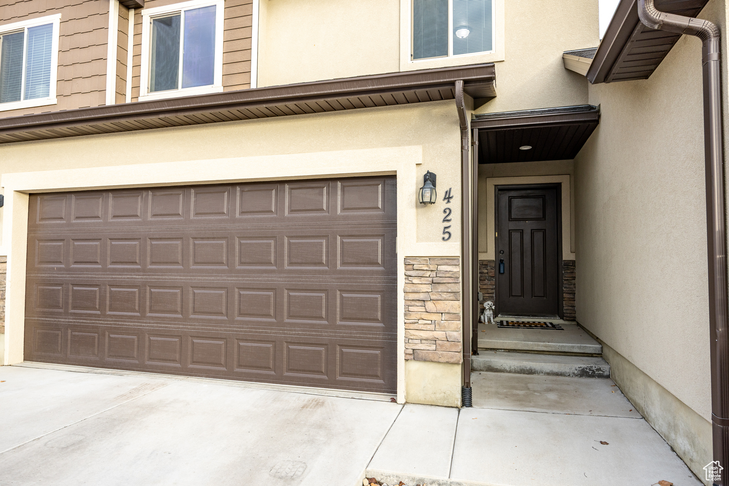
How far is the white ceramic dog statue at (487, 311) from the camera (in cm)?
696.1
